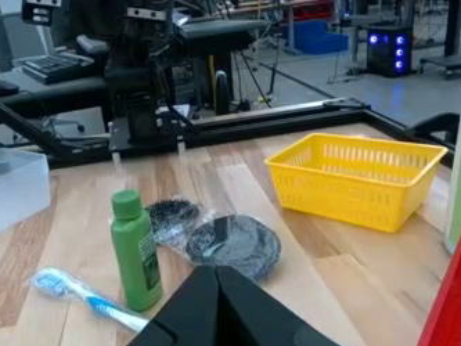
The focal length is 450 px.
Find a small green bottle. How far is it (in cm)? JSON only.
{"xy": [130, 230], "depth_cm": 34.4}
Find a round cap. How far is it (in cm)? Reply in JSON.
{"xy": [126, 198], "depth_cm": 34.4}
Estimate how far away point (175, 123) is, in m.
0.759
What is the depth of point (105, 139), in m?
0.779
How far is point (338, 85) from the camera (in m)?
4.122
